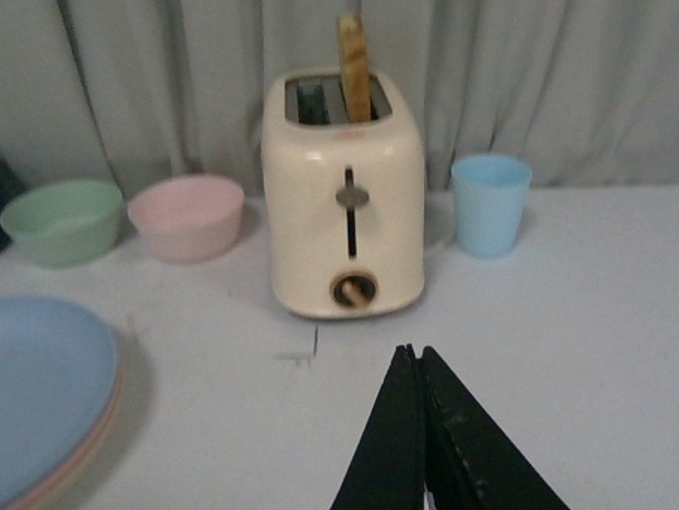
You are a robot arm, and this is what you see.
Compute the depth of the surface at (309, 392) in camera coordinates. (Unit: cm)
Around 45.2 cm
Compute the depth of the surface at (44, 270) in camera coordinates. (Unit: cm)
Around 60.9 cm
Compute the depth of the surface at (610, 42) in camera coordinates. (Unit: cm)
Around 60.1 cm
Compute the depth of the surface at (38, 426) in camera coordinates. (Unit: cm)
Around 42.8 cm
Compute the depth of the surface at (678, 197) in camera coordinates. (Unit: cm)
Around 68.9 cm
Compute the depth of the surface at (586, 366) in camera coordinates. (Unit: cm)
Around 46.8 cm
